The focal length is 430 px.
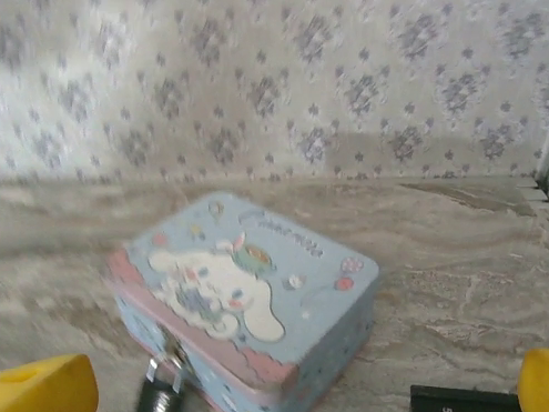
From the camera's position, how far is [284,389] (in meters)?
0.244

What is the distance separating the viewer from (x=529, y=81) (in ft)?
1.596

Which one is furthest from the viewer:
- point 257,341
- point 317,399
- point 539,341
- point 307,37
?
point 307,37

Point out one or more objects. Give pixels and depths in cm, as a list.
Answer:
- padlock (160, 400): 29.0 cm
- pale blue cartoon-printed tin (242, 302): 28.9 cm

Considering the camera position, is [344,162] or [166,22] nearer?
[166,22]

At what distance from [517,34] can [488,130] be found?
0.115 meters

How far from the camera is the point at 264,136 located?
550 millimetres

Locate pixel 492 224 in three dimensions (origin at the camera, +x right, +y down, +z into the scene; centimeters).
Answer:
(23.6, 2.0, 45.0)

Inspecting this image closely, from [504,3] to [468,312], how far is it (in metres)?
0.327

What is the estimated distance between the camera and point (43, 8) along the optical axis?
0.485m

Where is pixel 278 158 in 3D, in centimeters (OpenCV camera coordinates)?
(0.6, -6.2, 56.6)

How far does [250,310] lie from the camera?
0.283 m

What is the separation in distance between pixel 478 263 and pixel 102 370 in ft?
1.127

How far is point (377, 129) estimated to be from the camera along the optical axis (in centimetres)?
53.4

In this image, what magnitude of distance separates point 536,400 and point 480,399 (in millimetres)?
197

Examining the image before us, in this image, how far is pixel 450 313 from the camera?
35.9cm

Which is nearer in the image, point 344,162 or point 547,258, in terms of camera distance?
point 547,258

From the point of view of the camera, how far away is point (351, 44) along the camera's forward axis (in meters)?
0.480
